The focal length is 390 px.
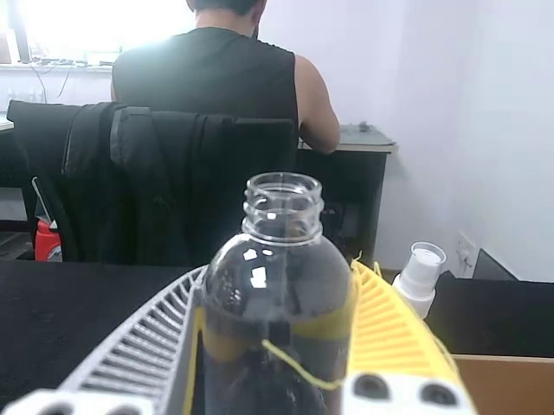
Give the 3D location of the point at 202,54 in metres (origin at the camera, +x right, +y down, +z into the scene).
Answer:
(-0.121, -0.281, 0.747)

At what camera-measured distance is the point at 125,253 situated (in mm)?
716

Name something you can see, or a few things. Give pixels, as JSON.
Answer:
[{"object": "upright clear bottle", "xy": [281, 285]}]

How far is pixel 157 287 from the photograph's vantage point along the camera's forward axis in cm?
43.9

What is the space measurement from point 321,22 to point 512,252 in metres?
1.20

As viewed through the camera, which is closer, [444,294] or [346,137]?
[444,294]

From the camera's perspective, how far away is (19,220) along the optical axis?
2.10 m

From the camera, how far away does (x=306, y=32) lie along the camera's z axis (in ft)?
5.80

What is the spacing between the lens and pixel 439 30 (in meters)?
1.65

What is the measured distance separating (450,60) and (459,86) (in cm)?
11.4

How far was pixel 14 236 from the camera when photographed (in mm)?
2108

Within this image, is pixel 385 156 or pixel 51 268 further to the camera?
pixel 385 156

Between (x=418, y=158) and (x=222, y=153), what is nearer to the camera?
(x=222, y=153)

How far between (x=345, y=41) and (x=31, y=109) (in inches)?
56.23

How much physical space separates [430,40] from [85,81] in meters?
1.55

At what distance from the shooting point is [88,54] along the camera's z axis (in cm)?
184.5

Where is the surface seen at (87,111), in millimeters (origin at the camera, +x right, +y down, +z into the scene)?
(-301, -154, 665)

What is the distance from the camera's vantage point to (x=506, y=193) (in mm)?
1300
